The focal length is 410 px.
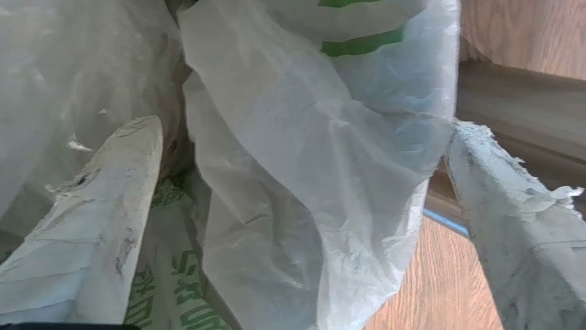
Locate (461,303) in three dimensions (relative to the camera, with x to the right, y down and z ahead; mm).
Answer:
(295, 243, 746)

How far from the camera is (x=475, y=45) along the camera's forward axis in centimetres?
52.2

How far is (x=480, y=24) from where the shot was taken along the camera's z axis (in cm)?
51.4

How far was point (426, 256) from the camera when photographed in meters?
0.65

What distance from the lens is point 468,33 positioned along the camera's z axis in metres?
0.50

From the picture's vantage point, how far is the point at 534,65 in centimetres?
59.4

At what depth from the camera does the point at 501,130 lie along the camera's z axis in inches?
18.23

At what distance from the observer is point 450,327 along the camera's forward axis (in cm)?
76.2

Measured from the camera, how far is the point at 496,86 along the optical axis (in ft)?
1.61

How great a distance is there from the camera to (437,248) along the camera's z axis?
25.94 inches
